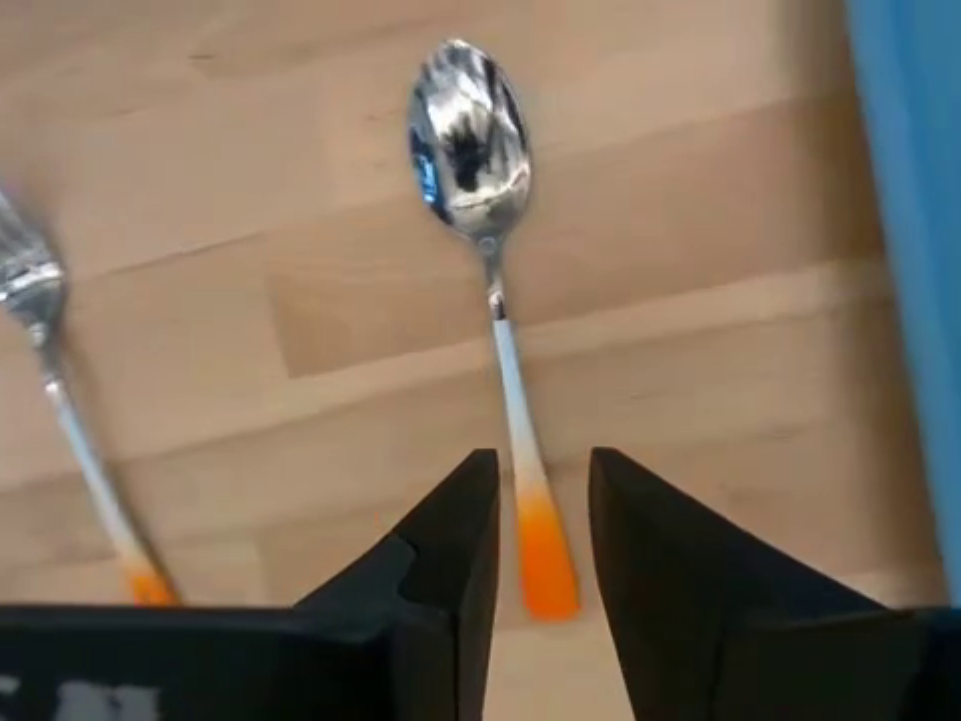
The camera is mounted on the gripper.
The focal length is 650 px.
Q1. Would the fork at (33, 323) have to move leftward in the image to sit directly above or below the spoon at (491, 263)?
A1. No.

Q2. Which direction, right or left as seen in the image, should the spoon at (491, 263) be nudged to get it closer to the fork at (33, 323)?
A2. Left.

